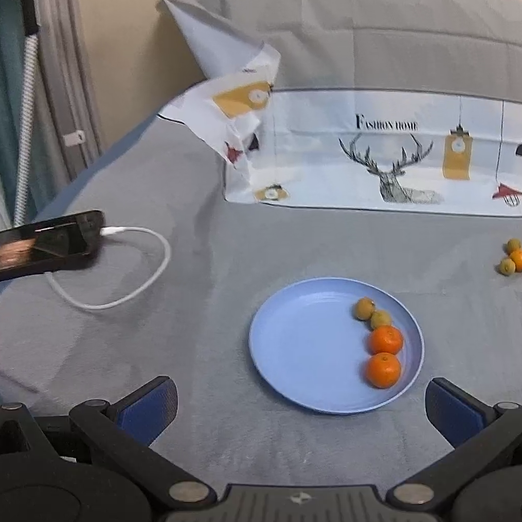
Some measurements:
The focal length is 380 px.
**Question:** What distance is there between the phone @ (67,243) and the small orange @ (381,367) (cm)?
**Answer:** 33.3cm.

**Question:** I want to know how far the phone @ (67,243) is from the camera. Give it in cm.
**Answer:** 30.4cm.

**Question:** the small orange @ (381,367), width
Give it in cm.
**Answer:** 3.7cm.

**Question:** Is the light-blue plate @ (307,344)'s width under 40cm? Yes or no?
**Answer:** Yes.

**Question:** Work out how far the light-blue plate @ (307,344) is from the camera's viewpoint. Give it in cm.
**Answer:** 43.3cm.

